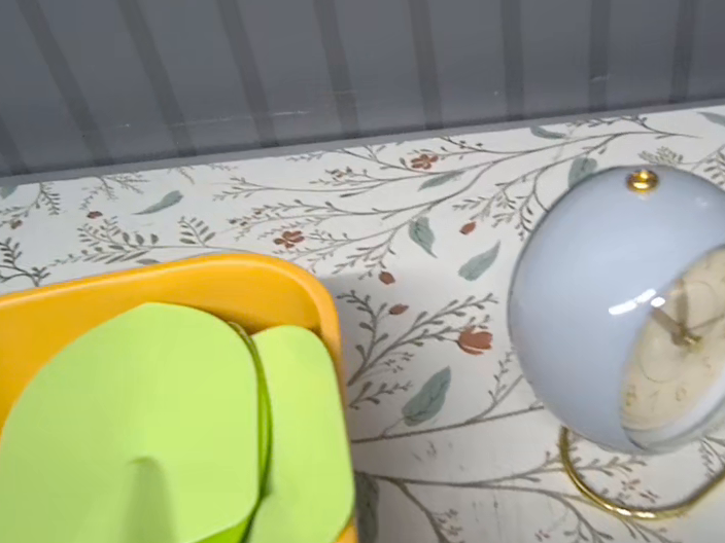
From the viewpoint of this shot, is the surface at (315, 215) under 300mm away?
No
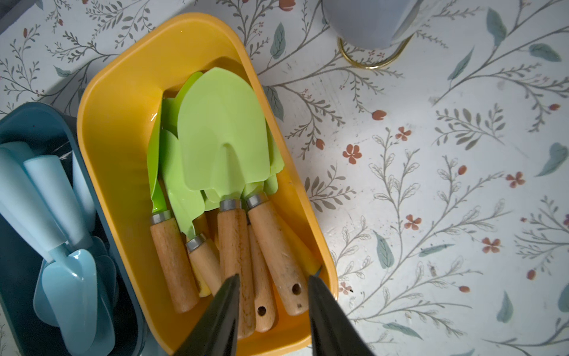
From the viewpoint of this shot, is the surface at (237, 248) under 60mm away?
No
